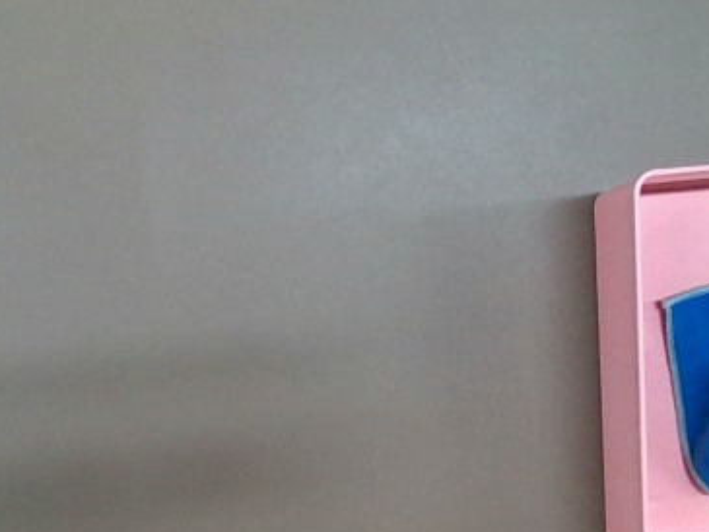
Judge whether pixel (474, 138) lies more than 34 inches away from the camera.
nope

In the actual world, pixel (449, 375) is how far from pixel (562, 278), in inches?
4.8

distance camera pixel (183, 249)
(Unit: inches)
24.2

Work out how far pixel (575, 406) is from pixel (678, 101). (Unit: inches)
10.2

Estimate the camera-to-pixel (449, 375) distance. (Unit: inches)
24.8

